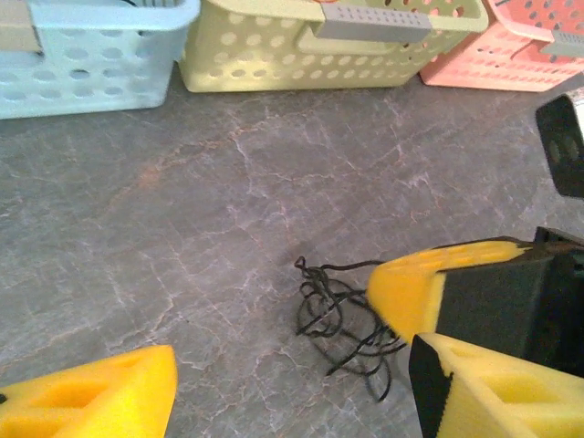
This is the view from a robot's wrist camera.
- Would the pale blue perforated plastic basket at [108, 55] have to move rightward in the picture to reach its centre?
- yes
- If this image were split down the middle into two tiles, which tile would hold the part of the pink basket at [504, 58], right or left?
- right
